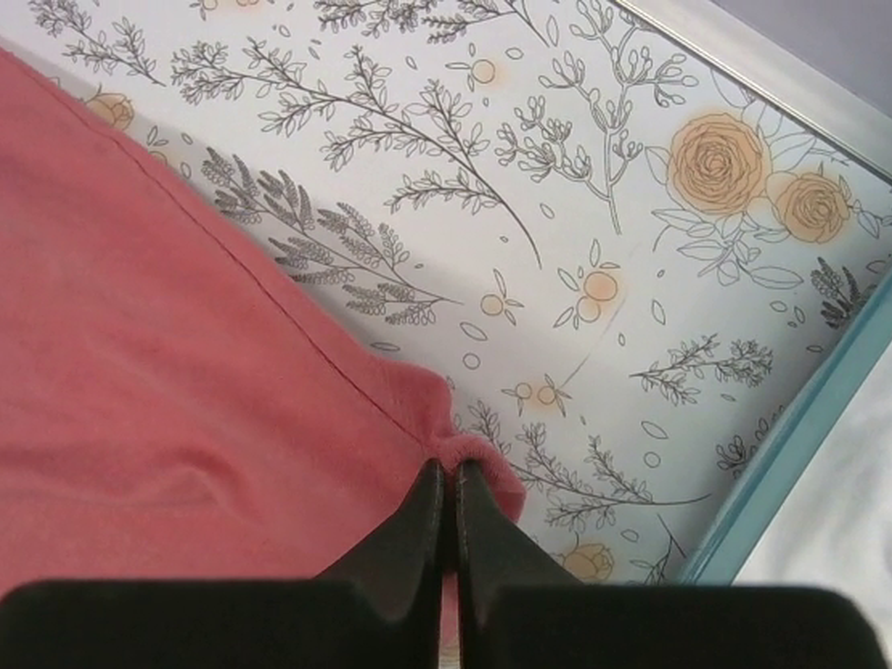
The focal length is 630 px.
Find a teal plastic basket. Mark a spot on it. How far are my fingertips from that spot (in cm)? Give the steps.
Where the fingertips would meet: pixel (451, 474), depth ≈ 14.9 cm
Teal plastic basket: pixel (804, 425), depth ≈ 16.6 cm
Forward = object depth - fingertip depth = 16.6 - 14.9 = 1.7 cm
Right of the fingertips ≈ 9.4 cm
Down from the fingertips ≈ -1.1 cm
Straight-line distance = √(forward² + right² + down²) = √(1.7² + 9.4² + (-1.1)²) = 9.6 cm
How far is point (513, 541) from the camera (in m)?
0.10
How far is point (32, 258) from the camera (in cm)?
23.7
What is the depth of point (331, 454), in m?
0.23
